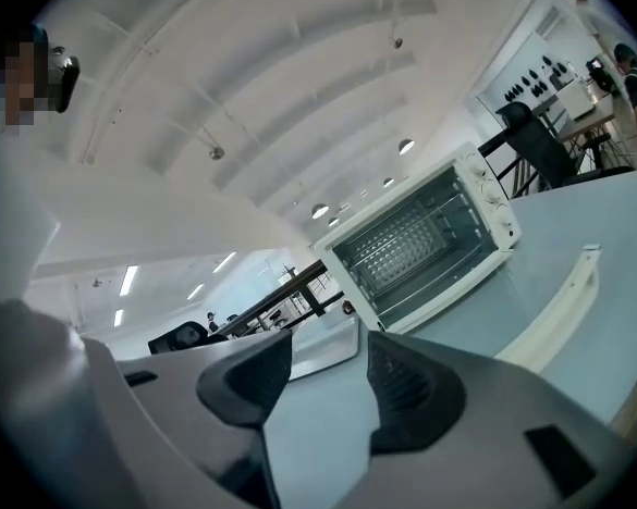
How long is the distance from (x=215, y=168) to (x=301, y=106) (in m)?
2.08

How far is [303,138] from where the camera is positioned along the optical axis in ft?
10.64

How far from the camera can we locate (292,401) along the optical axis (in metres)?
0.32

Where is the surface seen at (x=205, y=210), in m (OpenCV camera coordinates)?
(-2.234, -0.851, 2.856)

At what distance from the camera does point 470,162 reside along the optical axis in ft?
0.77

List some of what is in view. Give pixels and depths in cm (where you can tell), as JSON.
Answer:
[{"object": "white bar", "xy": [554, 305]}, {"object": "oven", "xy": [419, 244], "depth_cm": 51.0}, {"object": "wire rack", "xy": [396, 244]}]

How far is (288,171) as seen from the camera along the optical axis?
386.9 centimetres

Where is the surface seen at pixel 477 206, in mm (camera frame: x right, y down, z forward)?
(337, -103, 254)

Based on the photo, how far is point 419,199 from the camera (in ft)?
1.58

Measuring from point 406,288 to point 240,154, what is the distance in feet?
12.06

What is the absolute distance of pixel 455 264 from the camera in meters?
0.33

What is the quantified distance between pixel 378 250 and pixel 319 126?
12.653 feet

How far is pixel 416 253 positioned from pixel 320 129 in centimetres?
393.7

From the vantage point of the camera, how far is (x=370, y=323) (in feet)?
1.08

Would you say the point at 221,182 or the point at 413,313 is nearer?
the point at 413,313

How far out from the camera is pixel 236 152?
2770 millimetres

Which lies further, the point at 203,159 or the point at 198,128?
the point at 203,159

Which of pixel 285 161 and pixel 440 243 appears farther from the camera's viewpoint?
pixel 285 161
